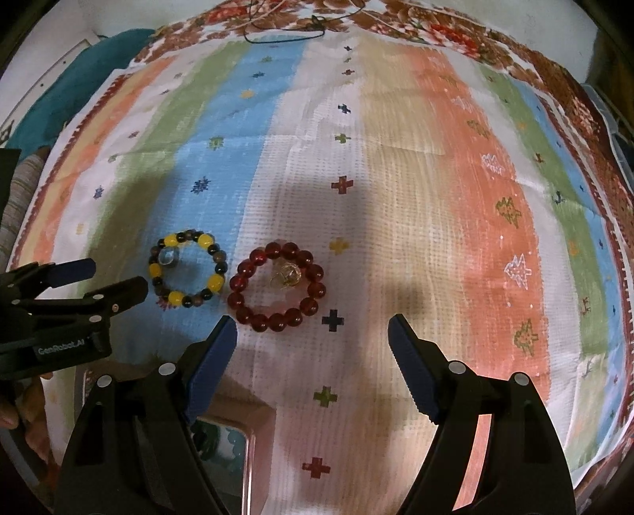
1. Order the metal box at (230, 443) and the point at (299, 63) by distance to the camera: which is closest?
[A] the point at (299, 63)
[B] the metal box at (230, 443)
[B]
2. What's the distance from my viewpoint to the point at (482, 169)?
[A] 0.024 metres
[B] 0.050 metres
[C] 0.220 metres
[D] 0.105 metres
[C]
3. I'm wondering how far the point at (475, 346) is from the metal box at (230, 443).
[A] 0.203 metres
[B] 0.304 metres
[A]
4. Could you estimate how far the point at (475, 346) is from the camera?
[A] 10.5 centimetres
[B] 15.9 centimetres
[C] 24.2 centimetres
[B]
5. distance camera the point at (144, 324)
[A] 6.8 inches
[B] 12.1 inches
[A]
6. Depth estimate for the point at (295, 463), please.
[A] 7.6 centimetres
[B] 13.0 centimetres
[B]
